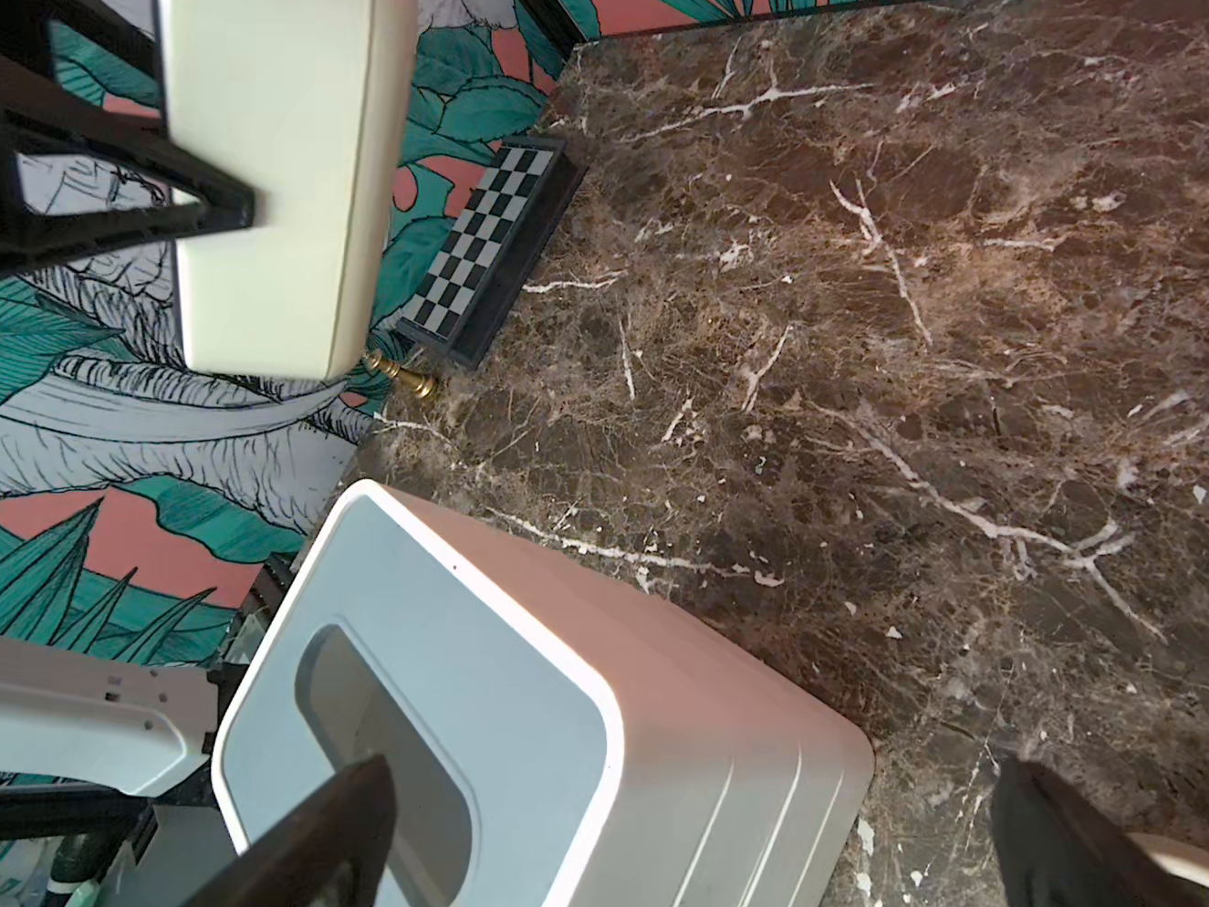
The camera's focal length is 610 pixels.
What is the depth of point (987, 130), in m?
0.437
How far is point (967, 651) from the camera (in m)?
0.332
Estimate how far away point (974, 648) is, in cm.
33.0
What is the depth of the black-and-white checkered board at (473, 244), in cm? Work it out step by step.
Physical size ~ 22.3 cm
Edge pixels: (424, 328), (532, 148)
Apparent size = sqrt((532 - 424)**2 + (328 - 148)**2) = 210 px
Depth = focal length * physical size / apparent size = 610 * 22.3 / 210 = 64.8 cm
